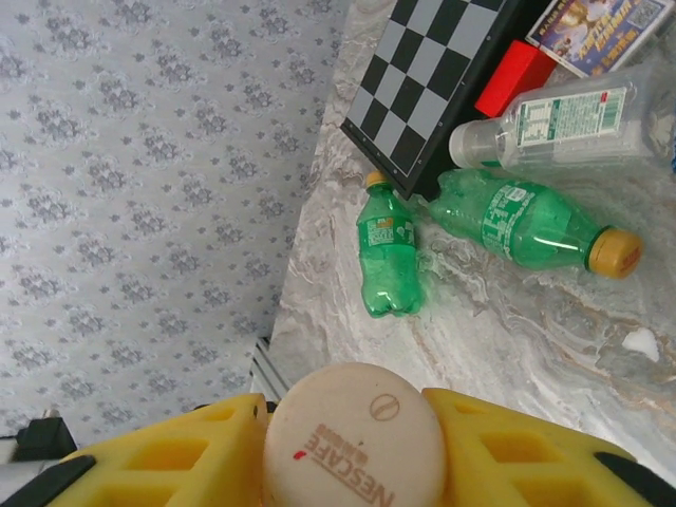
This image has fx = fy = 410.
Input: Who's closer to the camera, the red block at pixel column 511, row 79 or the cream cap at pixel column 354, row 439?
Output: cream cap
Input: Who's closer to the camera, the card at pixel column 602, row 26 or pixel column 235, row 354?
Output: card at pixel column 602, row 26
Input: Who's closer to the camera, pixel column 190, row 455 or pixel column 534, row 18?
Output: pixel column 190, row 455
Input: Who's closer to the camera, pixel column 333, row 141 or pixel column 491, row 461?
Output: pixel column 491, row 461
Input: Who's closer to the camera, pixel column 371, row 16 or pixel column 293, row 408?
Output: pixel column 293, row 408
